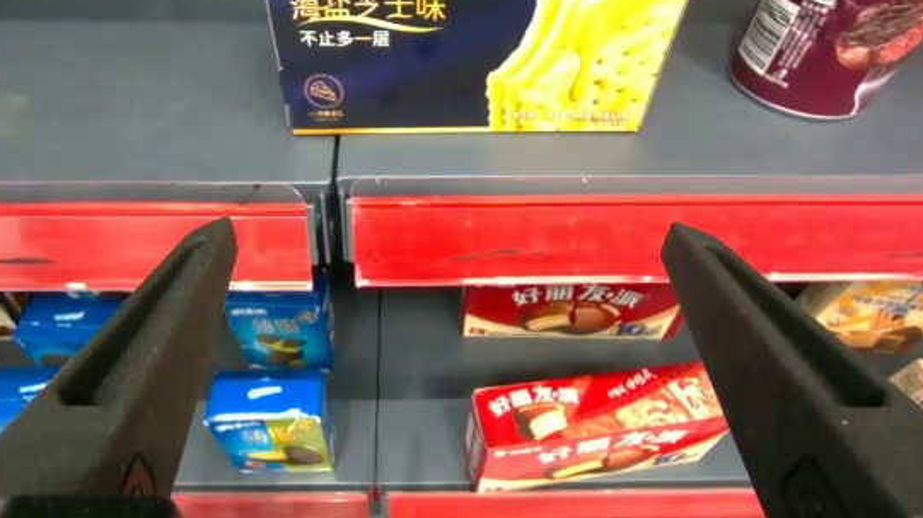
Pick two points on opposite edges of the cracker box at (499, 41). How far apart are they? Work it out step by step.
True size ≈ 15.8 cm
Edges: (273, 41), (671, 41)
Size in the image = 671 − 273 = 398 px
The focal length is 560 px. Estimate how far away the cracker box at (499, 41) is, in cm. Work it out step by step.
Distance from the camera = focal length × true size ÷ size in the image = 560 × 15.8 ÷ 398 = 22.2 cm
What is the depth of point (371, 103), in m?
0.24
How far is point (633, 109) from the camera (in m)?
0.25
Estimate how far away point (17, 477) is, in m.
0.07
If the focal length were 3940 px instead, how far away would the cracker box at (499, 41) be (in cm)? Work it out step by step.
Distance from the camera = focal length × true size ÷ size in the image = 3940 × 15.8 ÷ 398 = 156.4 cm
